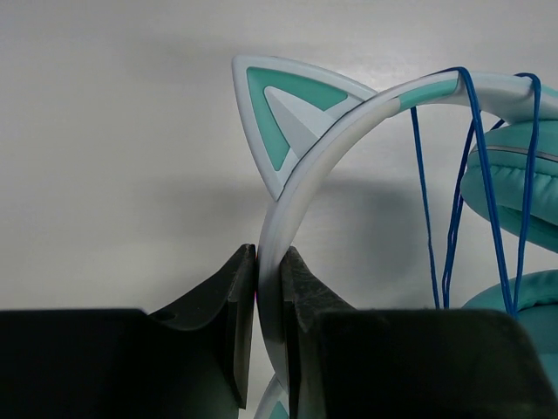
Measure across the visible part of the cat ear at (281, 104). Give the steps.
Real size ≈ 3.8 cm
Endpoints: (234, 60), (318, 139)
Size in pixels = √((318 − 234)² + (139 − 60)²) = 115 px
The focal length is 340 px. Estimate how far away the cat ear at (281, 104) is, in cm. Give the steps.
Depth = focal length × real size ÷ size in pixels = 340 × 3.8 ÷ 115 = 11.2 cm
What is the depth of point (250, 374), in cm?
24.6
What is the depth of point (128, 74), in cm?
22.3
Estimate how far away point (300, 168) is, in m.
0.12
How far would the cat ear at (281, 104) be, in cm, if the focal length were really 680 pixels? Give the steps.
Depth = focal length × real size ÷ size in pixels = 680 × 3.8 ÷ 115 = 22.5 cm
